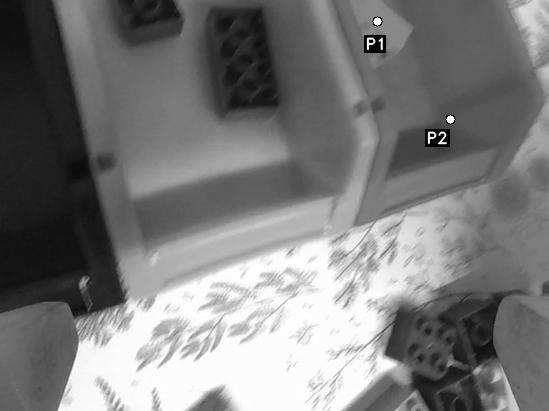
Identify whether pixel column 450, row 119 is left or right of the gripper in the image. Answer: Right
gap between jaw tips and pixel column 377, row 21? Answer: 0.222 m
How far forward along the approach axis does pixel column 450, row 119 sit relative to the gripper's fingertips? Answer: 0.214 m
